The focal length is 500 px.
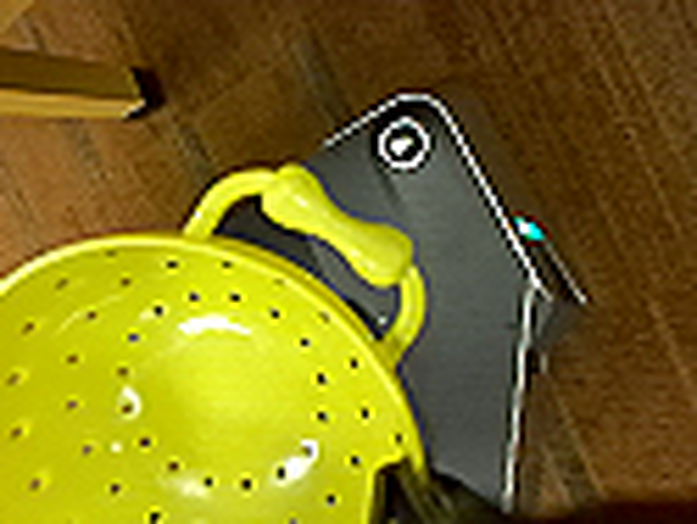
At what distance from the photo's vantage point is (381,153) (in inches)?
22.15

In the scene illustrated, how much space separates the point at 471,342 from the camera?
22.16 inches

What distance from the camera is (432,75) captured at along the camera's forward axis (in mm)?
807

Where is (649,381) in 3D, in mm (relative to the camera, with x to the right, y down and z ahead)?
(459, 183, 782)

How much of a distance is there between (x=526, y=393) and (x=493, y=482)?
0.374 ft

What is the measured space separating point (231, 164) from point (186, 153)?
115 mm

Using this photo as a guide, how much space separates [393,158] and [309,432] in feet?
1.464

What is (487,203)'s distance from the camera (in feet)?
1.725

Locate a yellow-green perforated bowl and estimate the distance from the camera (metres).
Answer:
(158, 398), 0.152 metres

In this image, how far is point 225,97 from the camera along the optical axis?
3.192 feet

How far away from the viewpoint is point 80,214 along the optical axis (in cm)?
124.2

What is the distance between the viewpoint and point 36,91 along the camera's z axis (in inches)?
30.23

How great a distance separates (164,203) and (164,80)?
0.845 ft

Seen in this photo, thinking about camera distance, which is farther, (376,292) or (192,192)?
(192,192)

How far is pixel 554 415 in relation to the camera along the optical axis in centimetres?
85.9

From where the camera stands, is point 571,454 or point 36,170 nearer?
point 571,454

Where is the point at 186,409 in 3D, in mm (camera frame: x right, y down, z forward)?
(-50, 45, 153)
